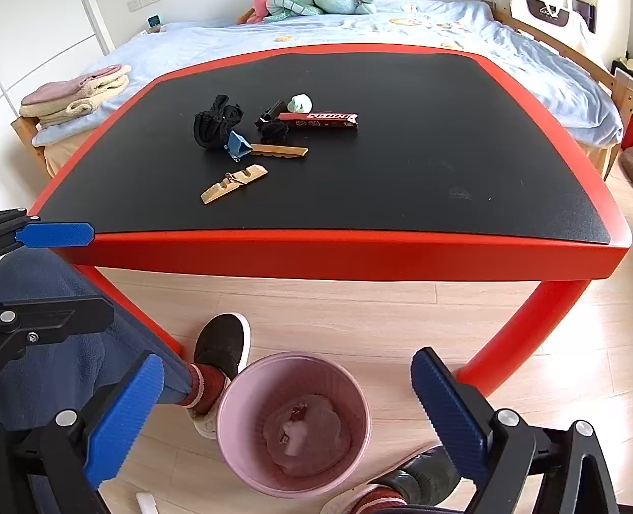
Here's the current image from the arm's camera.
the bed seen at (386, 25) distance from viewpoint (inches) ... 35.8
point (305, 31) to point (126, 394) straight line (inches) ... 46.2
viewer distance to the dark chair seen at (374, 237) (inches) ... not in this picture
distance camera to point (525, 352) (inches) ... 14.2
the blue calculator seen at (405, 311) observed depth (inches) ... not in this picture
